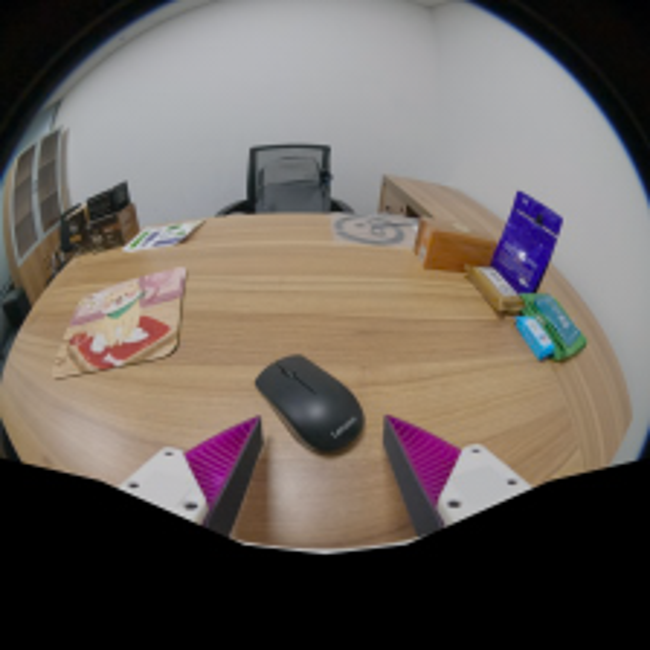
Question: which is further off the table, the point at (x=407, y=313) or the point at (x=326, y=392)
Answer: the point at (x=326, y=392)

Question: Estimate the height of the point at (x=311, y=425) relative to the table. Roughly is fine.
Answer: 1 in

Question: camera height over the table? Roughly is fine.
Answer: 8 in

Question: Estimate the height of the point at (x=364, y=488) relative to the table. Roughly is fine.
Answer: 0 in

